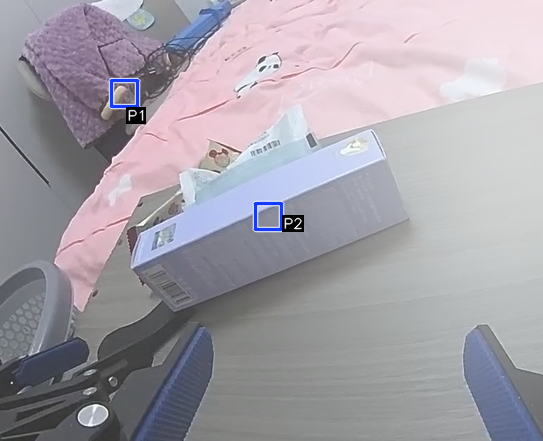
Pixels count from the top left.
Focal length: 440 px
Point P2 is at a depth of 220 mm.
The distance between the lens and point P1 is 1338 mm.
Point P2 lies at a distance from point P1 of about 1289 mm.
